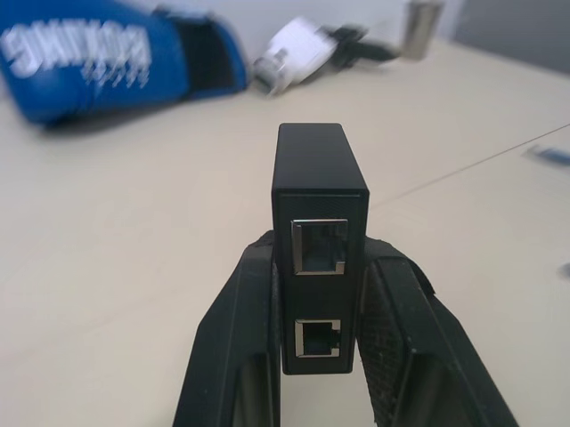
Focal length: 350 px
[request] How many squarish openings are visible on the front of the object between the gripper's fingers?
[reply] Two
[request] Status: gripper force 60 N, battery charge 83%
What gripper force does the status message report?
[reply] 60 N
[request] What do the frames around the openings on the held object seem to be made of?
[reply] Shiny metal
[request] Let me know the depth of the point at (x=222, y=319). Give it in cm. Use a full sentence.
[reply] In camera coordinates, the point at (x=222, y=319) has a depth of 6.3 cm.
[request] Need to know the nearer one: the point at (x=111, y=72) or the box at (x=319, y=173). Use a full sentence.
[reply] Of the point at (x=111, y=72) and the box at (x=319, y=173), nearest the camera position is the box at (x=319, y=173).
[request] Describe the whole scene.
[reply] A dark gripper holds a black block-shaped object with two squarish openings above a pale surface. In the blurred background there is a blue item with white lettering, a white and dark object beside it, and a metallic cylindrical object. A few small bluish items show near the right edge.
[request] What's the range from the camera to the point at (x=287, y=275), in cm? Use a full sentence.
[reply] The camera is separated from the point at (x=287, y=275) by 7.7 cm.
